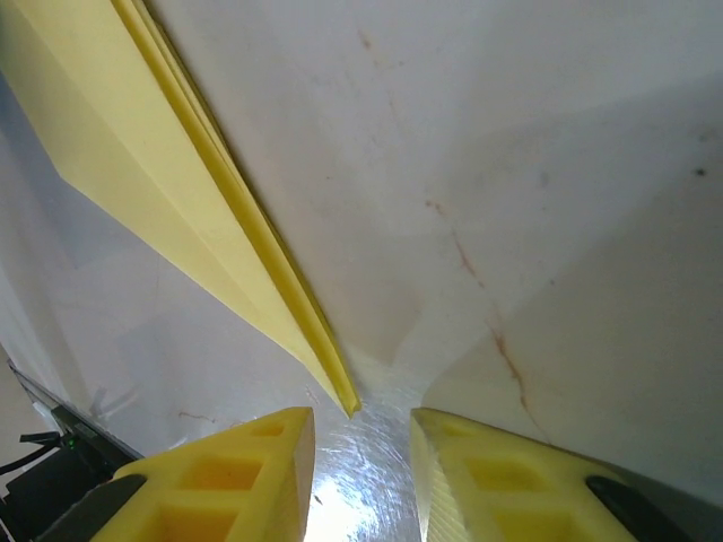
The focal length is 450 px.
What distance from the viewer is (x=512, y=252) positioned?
0.200 ft

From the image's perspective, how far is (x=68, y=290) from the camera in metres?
0.227

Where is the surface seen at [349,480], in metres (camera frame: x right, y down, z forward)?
(-0.003, 0.058, 0.122)

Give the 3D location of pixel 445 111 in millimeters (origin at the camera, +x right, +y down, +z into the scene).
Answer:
(11, -21, 58)

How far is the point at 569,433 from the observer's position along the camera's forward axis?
6.8 centimetres

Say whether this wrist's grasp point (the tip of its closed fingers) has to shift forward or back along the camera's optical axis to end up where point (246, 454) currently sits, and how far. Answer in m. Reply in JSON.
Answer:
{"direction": "back", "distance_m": 0.022}

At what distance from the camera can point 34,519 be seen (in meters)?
0.341

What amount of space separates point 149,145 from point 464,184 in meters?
0.084

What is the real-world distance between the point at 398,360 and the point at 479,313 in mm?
23

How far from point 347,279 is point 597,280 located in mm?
44

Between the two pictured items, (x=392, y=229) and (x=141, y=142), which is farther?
(x=141, y=142)

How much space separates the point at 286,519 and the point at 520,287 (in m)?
0.050

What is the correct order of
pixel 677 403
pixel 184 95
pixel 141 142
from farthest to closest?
pixel 141 142 > pixel 184 95 > pixel 677 403

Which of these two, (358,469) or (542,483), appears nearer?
(542,483)

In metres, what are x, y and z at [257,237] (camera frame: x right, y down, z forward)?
(-0.022, -0.007, 0.094)

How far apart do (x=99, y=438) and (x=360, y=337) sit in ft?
1.259

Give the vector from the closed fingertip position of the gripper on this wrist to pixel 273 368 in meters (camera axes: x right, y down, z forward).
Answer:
(-0.025, -0.007, 0.027)

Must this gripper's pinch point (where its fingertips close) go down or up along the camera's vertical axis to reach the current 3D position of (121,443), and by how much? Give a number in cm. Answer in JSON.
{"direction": "down", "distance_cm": 9.6}

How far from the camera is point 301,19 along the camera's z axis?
0.215 ft

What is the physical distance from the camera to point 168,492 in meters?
0.061

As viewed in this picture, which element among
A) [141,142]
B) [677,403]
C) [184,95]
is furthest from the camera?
[141,142]

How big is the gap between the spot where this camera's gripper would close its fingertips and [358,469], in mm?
28

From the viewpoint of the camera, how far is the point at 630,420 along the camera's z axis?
0.061 m

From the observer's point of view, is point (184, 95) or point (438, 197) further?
point (184, 95)

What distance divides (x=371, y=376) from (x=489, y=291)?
0.038 m

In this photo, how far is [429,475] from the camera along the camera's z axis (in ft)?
0.251

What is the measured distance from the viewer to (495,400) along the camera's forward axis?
75mm
